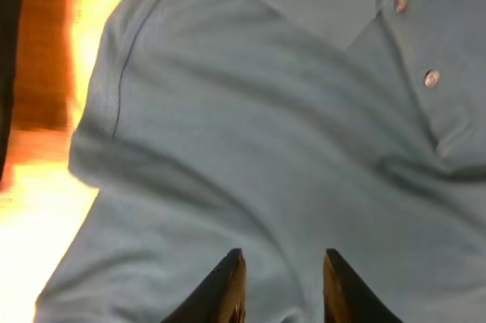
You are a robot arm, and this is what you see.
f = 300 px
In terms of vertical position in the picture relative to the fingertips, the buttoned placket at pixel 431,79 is further up.
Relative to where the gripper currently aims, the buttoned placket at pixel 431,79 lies 11cm right and 2cm up.
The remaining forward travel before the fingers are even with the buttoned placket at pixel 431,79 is 17cm.
